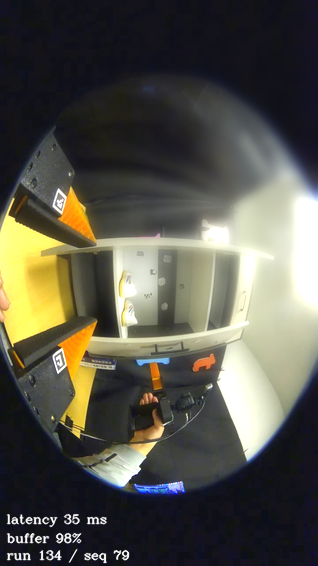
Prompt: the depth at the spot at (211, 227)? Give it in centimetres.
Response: 96.5 centimeters

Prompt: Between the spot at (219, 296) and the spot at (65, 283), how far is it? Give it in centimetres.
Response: 91.5 centimeters

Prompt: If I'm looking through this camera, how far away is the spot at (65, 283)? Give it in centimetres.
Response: 50.7 centimeters

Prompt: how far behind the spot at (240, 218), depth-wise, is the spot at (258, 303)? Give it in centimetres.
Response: 38.2 centimeters

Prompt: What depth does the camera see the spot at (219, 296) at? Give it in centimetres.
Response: 74.5 centimeters

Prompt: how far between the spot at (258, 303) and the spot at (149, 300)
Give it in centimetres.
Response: 175.2 centimeters

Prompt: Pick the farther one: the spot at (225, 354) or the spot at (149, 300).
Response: the spot at (225, 354)

